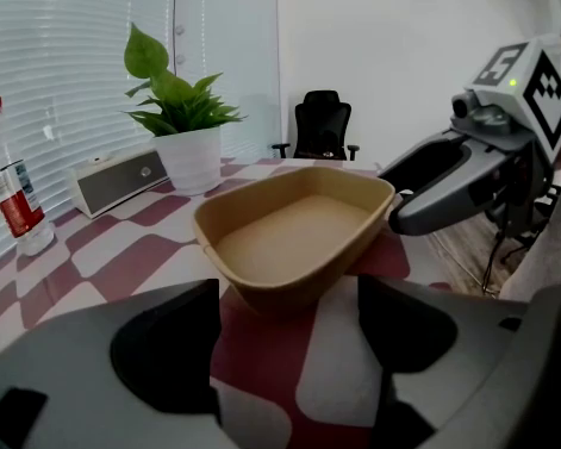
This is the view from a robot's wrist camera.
**Question:** The container near (297, 234) from the point at (189, 226), distance? Reply in plain English.
**Answer:** The distance from the container near (297, 234) to the point at (189, 226) is 12.1cm.

**Question:** How far does the container near (297, 234) lie from the point of view of this shot? Reply in plain English.
**Answer:** The container near (297, 234) lies at roughly 16.6cm from the camera.

**Question:** What's the z-distance of the point at (191, 167) from the camera? Reply in plain English.
**Answer:** In camera coordinates, the point at (191, 167) has a depth of 23.5cm.

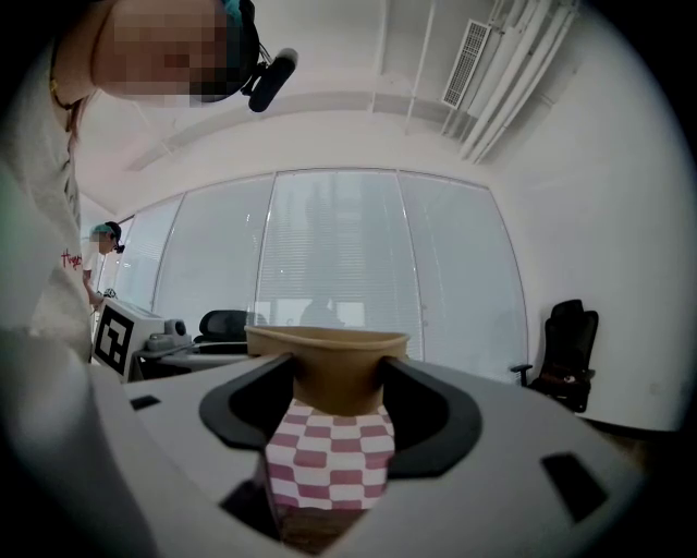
**Question:** The point at (315, 274) from the point at (381, 130), distance? Reply in plain English.
**Answer:** The distance from the point at (315, 274) to the point at (381, 130) is 170.1cm.

**Question:** How far does the point at (424, 144) lie from the point of view of this shot? Reply in plain English.
**Answer:** The point at (424, 144) lies at roughly 133.8cm from the camera.

**Question:** What's the z-distance of the point at (361, 225) from the camera? Reply in plain English.
**Answer:** In camera coordinates, the point at (361, 225) has a depth of 111.2cm.

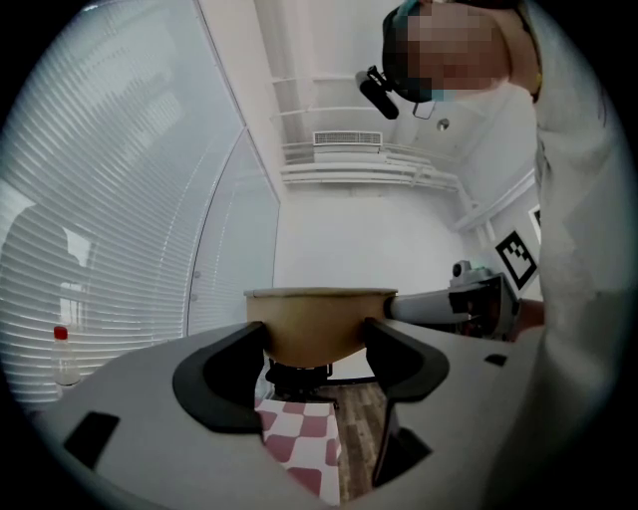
**Question:** The wall near (349, 239) from the point at (381, 258), distance? Reply in plain English.
**Answer:** The distance from the wall near (349, 239) to the point at (381, 258) is 48.5cm.

**Question:** How far does the wall near (349, 239) lie from the point of view of this shot? Reply in plain English.
**Answer:** The wall near (349, 239) lies at roughly 195.8cm from the camera.

**Question:** What's the z-distance of the point at (320, 164) from the camera? Reply in plain English.
**Answer:** In camera coordinates, the point at (320, 164) has a depth of 176.1cm.

